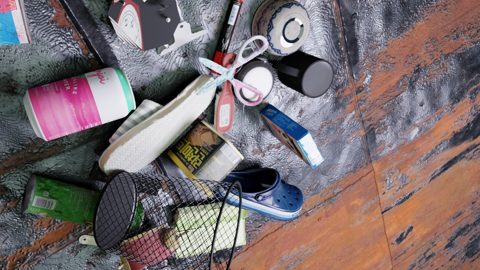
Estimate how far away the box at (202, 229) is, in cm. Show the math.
Opposite edges: (170, 242), (245, 231)
Real span ≈ 17.8 cm
Apparent span = √((245 − 170)² + (242 − 231)²) = 76 px
Focal length ≈ 390 px
Distance from the camera = focal length × real span / apparent span = 390 × 17.8 / 76 = 91.3 cm
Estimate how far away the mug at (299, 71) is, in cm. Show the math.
Opposite edges: (272, 62), (331, 83)
Real span ≈ 12.7 cm
Apparent span = √((331 − 272)² + (83 − 62)²) = 63 px
Distance from the camera = focal length × real span / apparent span = 390 × 12.7 / 63 = 78.6 cm
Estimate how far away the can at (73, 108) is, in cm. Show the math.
Opposite edges: (28, 117), (131, 86)
Real span ≈ 17.9 cm
Apparent span = √((131 − 28)² + (117 − 86)²) = 108 px
Distance from the camera = focal length × real span / apparent span = 390 × 17.9 / 108 = 64.6 cm
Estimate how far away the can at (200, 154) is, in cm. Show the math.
Opposite edges: (186, 134), (225, 176)
Real span ≈ 11.5 cm
Apparent span = √((225 − 186)² + (176 − 134)²) = 57 px
Distance from the camera = focal length × real span / apparent span = 390 × 11.5 / 57 = 78.7 cm
